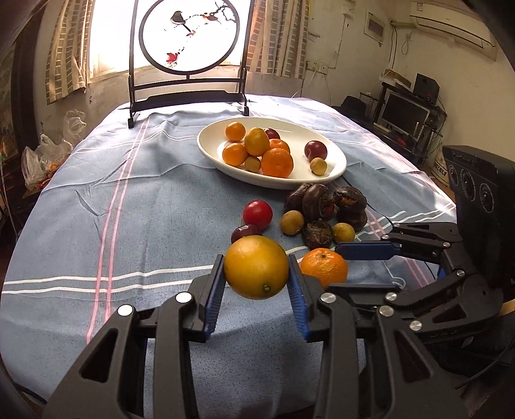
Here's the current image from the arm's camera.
Input: What's the actual width across the yellow-orange citrus?
A) 0.8 inches
B) 2.2 inches
C) 1.4 inches
D) 3.6 inches
Output: C
Input: For the round-panel stand and the yellow-orange citrus, which is farther from the camera?
A) the yellow-orange citrus
B) the round-panel stand
Output: B
